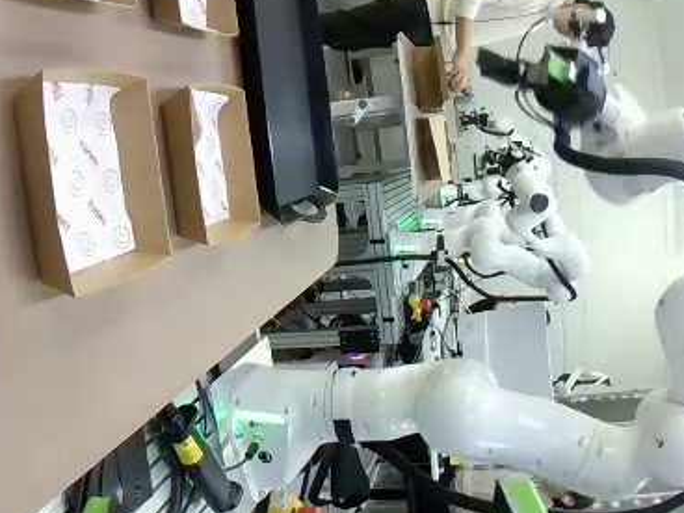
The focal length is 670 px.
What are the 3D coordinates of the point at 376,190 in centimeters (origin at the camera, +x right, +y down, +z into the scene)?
(13.4, -25.8, 261.5)

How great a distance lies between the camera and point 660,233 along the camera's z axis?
4.22 m

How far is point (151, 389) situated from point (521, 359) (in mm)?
2372

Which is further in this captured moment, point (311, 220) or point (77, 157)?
point (311, 220)

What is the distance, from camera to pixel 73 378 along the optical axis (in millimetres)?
428

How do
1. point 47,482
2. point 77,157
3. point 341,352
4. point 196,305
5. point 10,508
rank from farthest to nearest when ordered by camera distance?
point 341,352
point 196,305
point 77,157
point 47,482
point 10,508

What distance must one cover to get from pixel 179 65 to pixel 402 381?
0.57 m

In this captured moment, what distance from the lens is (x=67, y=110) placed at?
0.44 metres

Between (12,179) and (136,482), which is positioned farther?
(136,482)

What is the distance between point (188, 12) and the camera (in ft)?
2.05

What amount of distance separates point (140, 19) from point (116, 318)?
0.846ft

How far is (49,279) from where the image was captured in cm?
40.3

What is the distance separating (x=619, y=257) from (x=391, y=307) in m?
2.42

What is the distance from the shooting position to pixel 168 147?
0.58 m

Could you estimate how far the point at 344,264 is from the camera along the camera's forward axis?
2.59 metres

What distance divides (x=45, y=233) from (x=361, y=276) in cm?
220.3

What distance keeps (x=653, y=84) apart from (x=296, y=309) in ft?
10.65

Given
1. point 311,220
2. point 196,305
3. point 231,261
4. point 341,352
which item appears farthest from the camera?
point 341,352

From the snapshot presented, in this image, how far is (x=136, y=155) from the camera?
502mm

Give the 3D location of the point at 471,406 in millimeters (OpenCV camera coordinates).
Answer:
(175, 202, 883)

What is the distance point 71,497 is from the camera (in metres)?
0.60

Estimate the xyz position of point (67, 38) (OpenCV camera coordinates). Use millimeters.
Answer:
(-196, -158, 439)

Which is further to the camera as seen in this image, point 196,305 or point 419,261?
point 419,261
